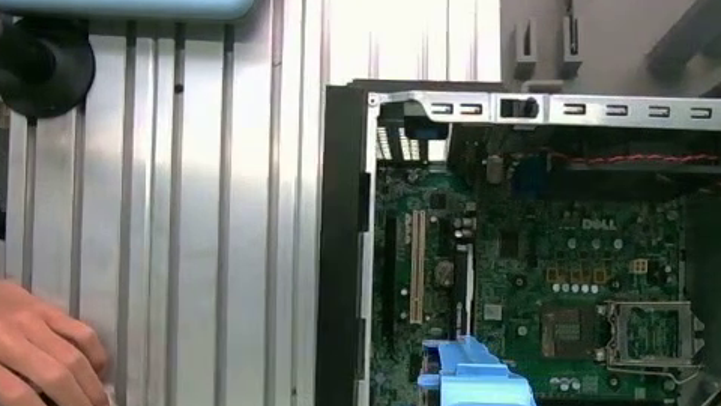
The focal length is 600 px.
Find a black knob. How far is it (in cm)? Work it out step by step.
Location: (41, 57)
Opposite edges: (6, 105), (28, 19)
Apparent size = √((28 − 6)² + (105 − 19)²) = 89 px
Actual size ≈ 7.2 cm
Depth = focal length × actual size ÷ apparent size = 600 × 7.2 ÷ 89 = 48.5 cm
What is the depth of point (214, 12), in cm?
45.6
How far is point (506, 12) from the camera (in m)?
0.483
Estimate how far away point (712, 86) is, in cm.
47.8
